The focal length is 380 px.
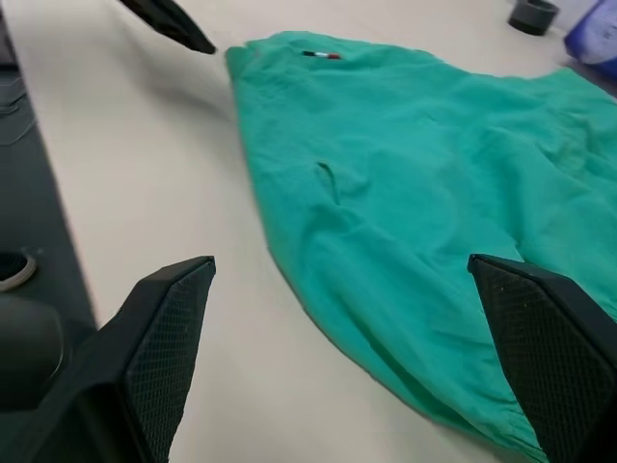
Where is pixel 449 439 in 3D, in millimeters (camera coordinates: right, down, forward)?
(61, 88, 161)

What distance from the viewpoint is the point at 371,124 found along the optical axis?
11.75 inches

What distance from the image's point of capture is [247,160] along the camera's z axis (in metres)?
0.243

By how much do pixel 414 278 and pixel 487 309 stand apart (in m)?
0.096

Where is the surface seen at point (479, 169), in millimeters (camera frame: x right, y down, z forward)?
(129, -47, 281)

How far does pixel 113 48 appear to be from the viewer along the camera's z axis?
331 millimetres

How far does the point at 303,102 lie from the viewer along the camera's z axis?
301 millimetres

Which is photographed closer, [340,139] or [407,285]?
[407,285]

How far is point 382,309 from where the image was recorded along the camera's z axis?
0.180 m

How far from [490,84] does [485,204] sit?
6.66 inches

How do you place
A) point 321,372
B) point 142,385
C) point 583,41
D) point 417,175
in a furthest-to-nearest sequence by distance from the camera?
point 583,41
point 417,175
point 321,372
point 142,385

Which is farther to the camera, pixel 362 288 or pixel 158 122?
pixel 158 122

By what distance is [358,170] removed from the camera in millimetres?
252

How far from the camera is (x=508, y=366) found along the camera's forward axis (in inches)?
3.31

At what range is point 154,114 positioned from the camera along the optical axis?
28.1cm

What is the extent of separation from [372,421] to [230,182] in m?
0.160

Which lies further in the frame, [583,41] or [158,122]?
[583,41]

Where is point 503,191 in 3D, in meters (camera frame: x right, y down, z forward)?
(0.140, -0.029, 0.267)

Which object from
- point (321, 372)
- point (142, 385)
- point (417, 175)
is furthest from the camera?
point (417, 175)

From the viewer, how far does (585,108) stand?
39.3 cm

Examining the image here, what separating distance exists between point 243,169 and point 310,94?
9.8 cm

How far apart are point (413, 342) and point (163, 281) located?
0.410 ft
